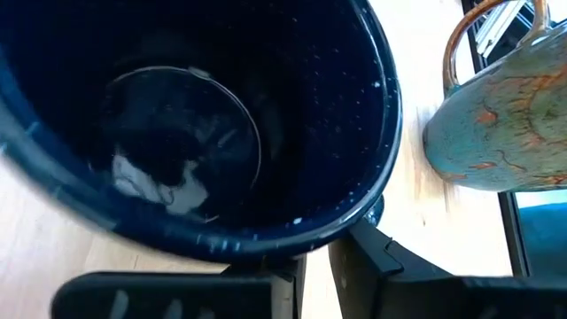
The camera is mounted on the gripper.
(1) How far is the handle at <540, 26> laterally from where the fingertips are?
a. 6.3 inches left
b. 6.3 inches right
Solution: b. 6.3 inches right
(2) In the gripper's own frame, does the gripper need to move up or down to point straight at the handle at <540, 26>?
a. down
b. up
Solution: b. up
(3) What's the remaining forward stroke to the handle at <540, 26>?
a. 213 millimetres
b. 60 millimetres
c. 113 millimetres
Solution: c. 113 millimetres
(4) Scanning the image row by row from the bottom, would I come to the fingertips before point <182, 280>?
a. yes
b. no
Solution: b. no
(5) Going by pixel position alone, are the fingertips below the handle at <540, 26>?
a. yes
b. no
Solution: a. yes
